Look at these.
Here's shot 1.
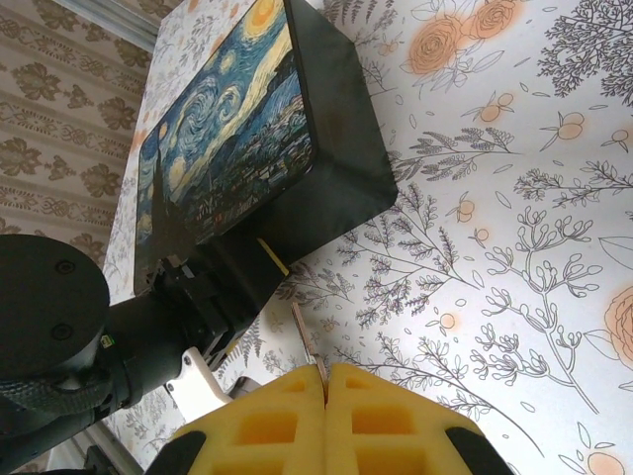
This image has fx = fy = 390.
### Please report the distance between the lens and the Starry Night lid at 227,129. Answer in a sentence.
The Starry Night lid at 227,129 appears at a camera distance of 0.281 m.

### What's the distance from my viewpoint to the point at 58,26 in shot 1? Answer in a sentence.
The photo places the point at 58,26 in shot 1 at a depth of 0.708 m.

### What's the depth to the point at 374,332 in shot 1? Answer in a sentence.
The point at 374,332 in shot 1 has a depth from the camera of 0.265 m.

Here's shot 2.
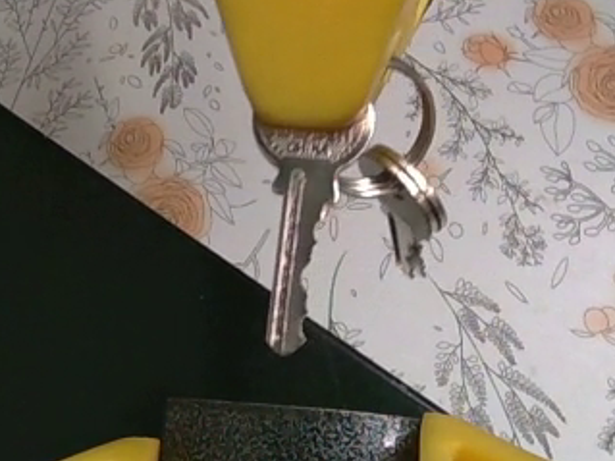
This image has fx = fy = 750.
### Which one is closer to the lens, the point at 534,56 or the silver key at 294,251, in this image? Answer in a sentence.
Of the silver key at 294,251 and the point at 534,56, the one nearer the lens is the silver key at 294,251.

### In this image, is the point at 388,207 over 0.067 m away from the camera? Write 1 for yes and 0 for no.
1

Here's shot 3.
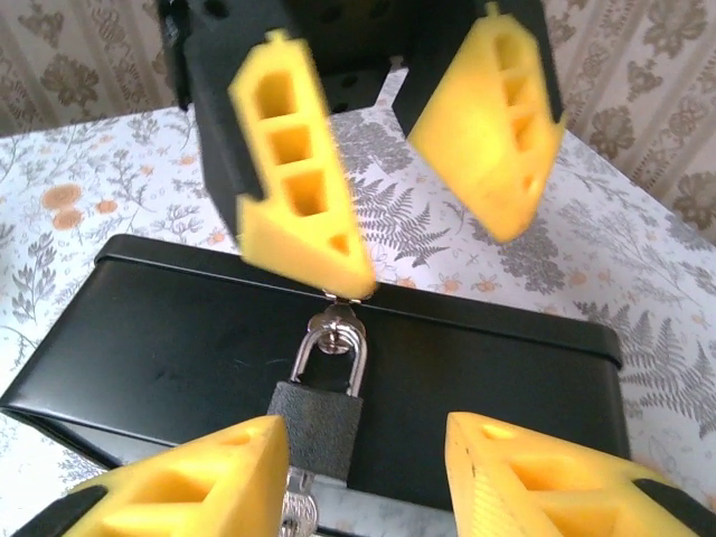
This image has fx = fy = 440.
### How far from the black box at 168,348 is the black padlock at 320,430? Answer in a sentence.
The 3D distance between the black padlock at 320,430 and the black box at 168,348 comes to 0.072 m.

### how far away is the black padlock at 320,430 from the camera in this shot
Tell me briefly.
The depth of the black padlock at 320,430 is 0.145 m.

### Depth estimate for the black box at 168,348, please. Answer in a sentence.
The black box at 168,348 is at a depth of 0.173 m.

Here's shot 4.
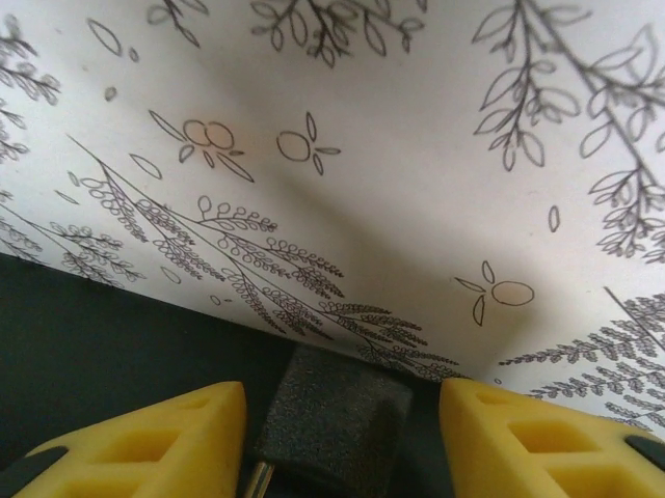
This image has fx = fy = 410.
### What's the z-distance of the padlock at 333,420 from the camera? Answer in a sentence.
The estimated depth of the padlock at 333,420 from the camera is 0.100 m.

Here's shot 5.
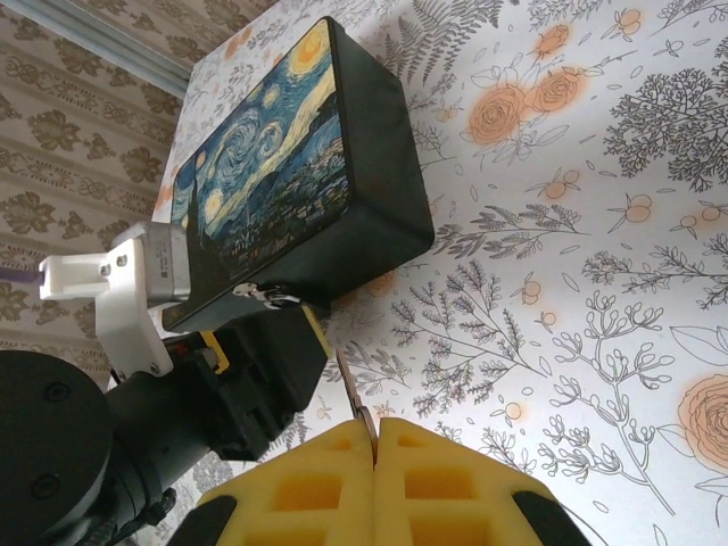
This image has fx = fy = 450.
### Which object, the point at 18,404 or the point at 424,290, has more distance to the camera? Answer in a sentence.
Out of the point at 18,404 and the point at 424,290, the one further from the camera is the point at 424,290.

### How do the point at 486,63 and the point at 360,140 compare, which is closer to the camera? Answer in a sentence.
Depth-wise, of the point at 486,63 and the point at 360,140, the nearer is the point at 360,140.

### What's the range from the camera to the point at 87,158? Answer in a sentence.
In this image, the depth of the point at 87,158 is roughly 0.745 m.

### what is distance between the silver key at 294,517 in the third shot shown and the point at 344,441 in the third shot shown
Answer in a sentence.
The estimated distance from the point at 344,441 in the third shot shown to the silver key at 294,517 in the third shot shown is 0.028 m.

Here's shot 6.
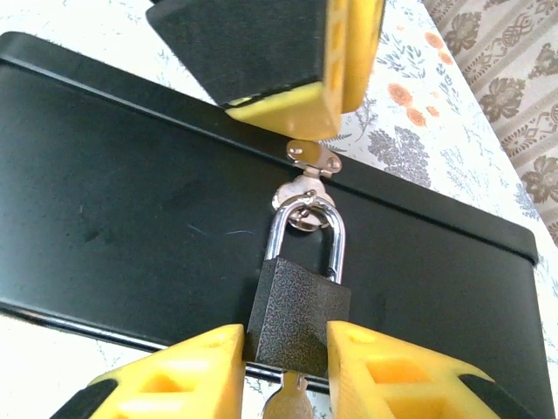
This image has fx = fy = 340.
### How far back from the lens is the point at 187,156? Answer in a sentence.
The z-distance from the camera to the point at 187,156 is 0.121 m.

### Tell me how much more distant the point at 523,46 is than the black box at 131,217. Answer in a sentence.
With the black box at 131,217 set to zero depth, the point at 523,46 sits at 0.376 m.

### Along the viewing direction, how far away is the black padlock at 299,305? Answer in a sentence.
From the viewpoint of this photo, the black padlock at 299,305 is 0.099 m away.

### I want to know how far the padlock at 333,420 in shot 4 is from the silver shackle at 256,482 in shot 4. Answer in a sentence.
Taking depth into account, the padlock at 333,420 in shot 4 and the silver shackle at 256,482 in shot 4 are 0.023 m apart.

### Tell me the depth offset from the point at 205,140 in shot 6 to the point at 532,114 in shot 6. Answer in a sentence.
The extra depth of the point at 532,114 in shot 6 over the point at 205,140 in shot 6 is 0.353 m.

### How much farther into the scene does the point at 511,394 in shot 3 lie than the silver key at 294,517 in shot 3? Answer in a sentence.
The range offset of the point at 511,394 in shot 3 beyond the silver key at 294,517 in shot 3 is 0.031 m.

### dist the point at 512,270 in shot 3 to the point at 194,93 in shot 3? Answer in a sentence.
The point at 194,93 in shot 3 lies at a distance from the point at 512,270 in shot 3 of about 0.390 m.

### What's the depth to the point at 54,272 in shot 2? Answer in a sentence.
The estimated depth of the point at 54,272 in shot 2 from the camera is 0.118 m.

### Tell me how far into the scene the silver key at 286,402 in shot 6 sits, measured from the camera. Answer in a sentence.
The camera is separated from the silver key at 286,402 in shot 6 by 0.093 m.

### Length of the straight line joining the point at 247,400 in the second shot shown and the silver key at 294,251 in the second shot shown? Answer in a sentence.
The silver key at 294,251 in the second shot shown lies at a distance from the point at 247,400 in the second shot shown of about 0.026 m.

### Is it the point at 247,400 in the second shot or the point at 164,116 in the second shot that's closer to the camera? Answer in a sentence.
Measured from the camera, the closer of the point at 247,400 in the second shot and the point at 164,116 in the second shot is the point at 247,400 in the second shot.

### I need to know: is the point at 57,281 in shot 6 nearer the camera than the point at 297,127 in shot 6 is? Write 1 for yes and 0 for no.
1

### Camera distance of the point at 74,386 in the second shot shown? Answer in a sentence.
The camera sees the point at 74,386 in the second shot shown at a depth of 0.108 m.

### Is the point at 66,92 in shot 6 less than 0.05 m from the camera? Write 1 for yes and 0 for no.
0

